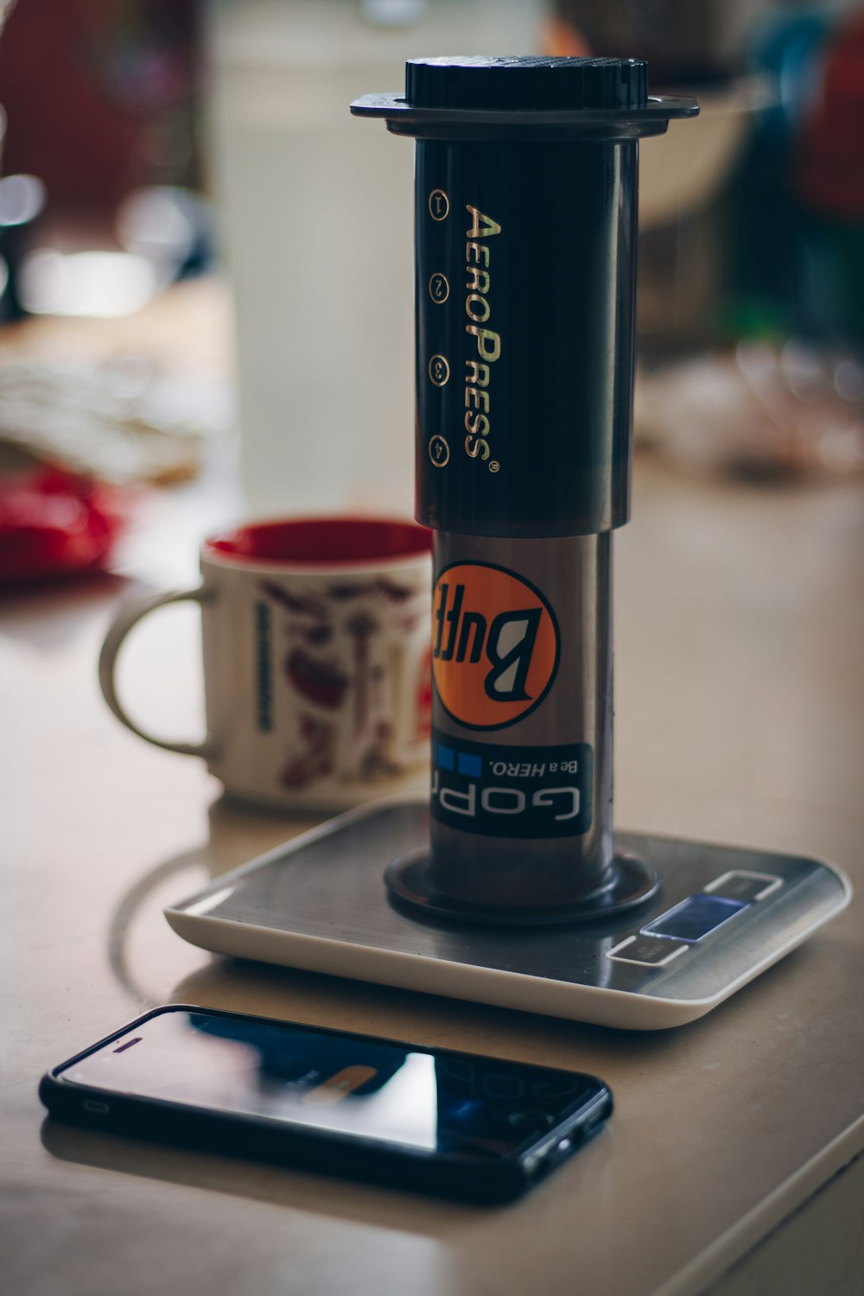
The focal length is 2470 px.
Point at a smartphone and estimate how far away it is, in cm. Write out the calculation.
Position in the image: (331, 1102)
Endpoints: (51, 1070), (591, 1133)
Apparent size = sqrt((591 - 51)**2 + (1133 - 1070)**2) = 544 px
Actual size ~ 14.1 cm
Depth = focal length * actual size / apparent size = 2470 * 14.1 / 544 = 64.0 cm
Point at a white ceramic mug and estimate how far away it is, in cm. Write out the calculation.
Position in the image: (308, 660)
Endpoints: (284, 805), (331, 517)
Apparent size = sqrt((331 - 284)**2 + (805 - 517)**2) = 292 px
Actual size ~ 10.3 cm
Depth = focal length * actual size / apparent size = 2470 * 10.3 / 292 = 87.1 cm
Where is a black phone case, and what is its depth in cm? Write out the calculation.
Position in the image: (319, 1140)
Endpoints: (39, 1094), (568, 1156)
Apparent size = sqrt((568 - 39)**2 + (1156 - 1094)**2) = 533 px
Actual size ~ 13.4 cm
Depth = focal length * actual size / apparent size = 2470 * 13.4 / 533 = 62.1 cm
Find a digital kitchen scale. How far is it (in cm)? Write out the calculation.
Position in the image: (517, 961)
Endpoints: (170, 909), (833, 914)
Apparent size = sqrt((833 - 170)**2 + (914 - 909)**2) = 663 px
Actual size ~ 19.4 cm
Depth = focal length * actual size / apparent size = 2470 * 19.4 / 663 = 72.3 cm
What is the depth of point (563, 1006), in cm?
68.4
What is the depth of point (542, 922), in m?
0.71
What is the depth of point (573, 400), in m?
0.69
